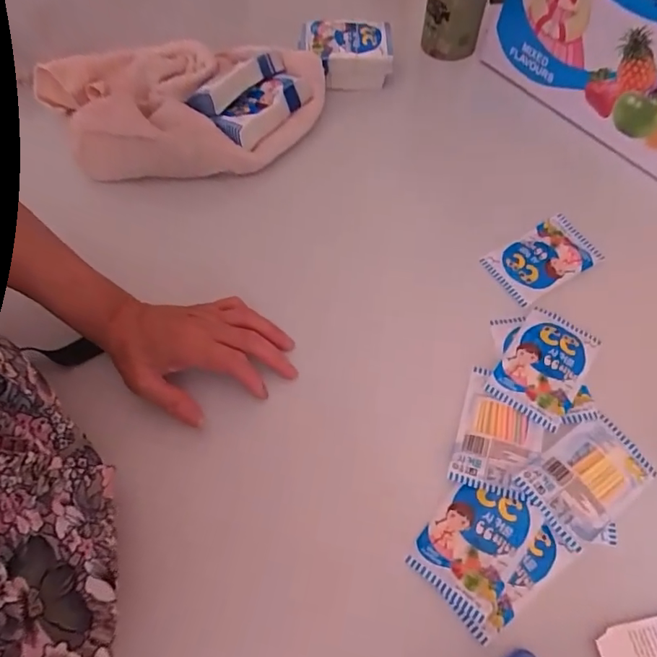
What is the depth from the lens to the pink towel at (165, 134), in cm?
52.9
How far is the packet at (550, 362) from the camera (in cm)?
42.0
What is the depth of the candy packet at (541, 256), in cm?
47.2
